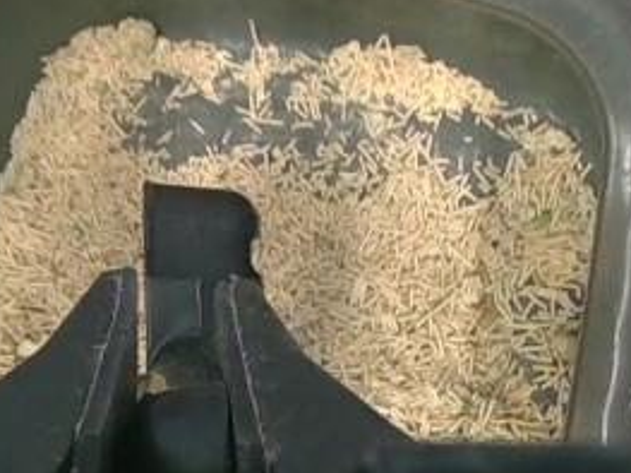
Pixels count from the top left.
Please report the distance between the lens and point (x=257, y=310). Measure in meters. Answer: 0.13
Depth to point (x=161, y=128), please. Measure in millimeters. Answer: 360
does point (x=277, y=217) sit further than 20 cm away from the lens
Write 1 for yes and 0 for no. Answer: 1
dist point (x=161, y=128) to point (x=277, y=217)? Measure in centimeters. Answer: 6
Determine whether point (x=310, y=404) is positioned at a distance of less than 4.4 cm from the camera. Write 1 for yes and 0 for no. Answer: 0
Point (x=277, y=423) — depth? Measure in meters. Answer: 0.09
